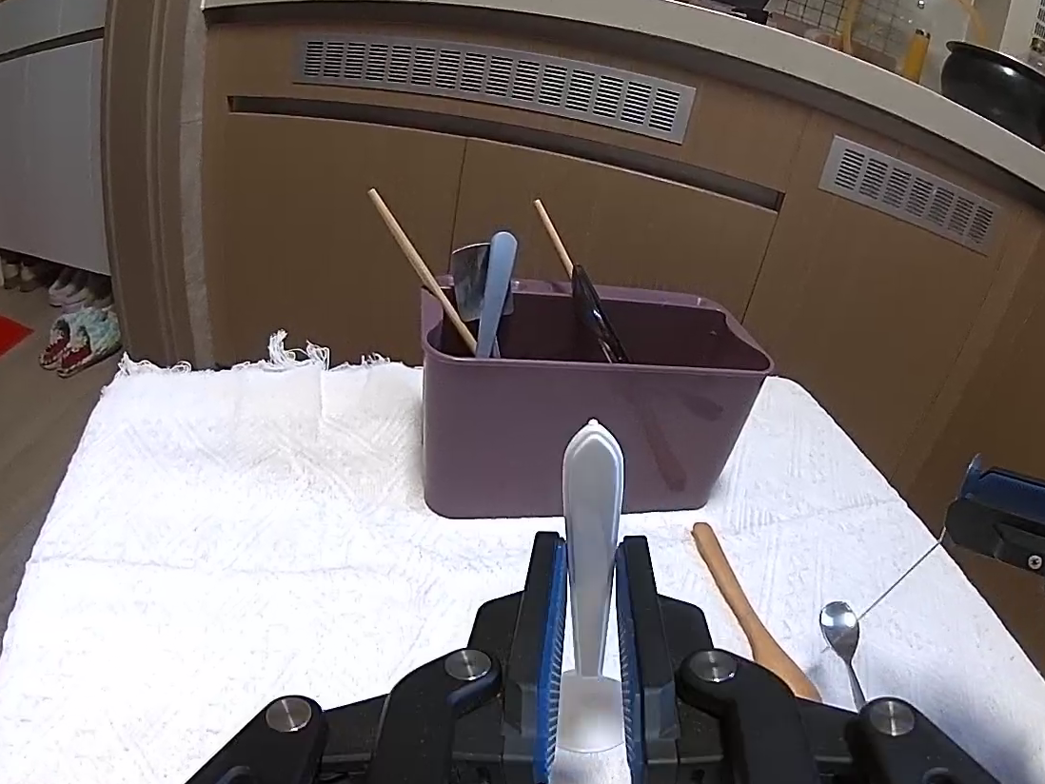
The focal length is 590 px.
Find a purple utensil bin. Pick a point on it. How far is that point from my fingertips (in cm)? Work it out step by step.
Where the fingertips would meet: pixel (593, 553), depth: about 13.1 cm
Purple utensil bin: pixel (500, 421), depth: about 28.5 cm
Ahead = object depth - fingertip depth = 28.5 - 13.1 = 15.4 cm
Right of the fingertips: about -4.6 cm
Down from the fingertips: about -2.5 cm
Straight-line distance = sqrt(ahead^2 + right^2 + down^2) = sqrt(15.4^2 + (-4.6)^2 + (-2.5)^2) = 16.3 cm
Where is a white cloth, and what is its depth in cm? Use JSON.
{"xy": [241, 541], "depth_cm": 26.2}
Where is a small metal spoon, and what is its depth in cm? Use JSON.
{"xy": [837, 623], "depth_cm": 30.6}
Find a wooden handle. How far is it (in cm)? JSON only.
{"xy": [742, 615], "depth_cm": 29.7}
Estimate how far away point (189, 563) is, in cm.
24.0
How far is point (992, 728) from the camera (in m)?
0.247
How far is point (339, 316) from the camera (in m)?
0.933
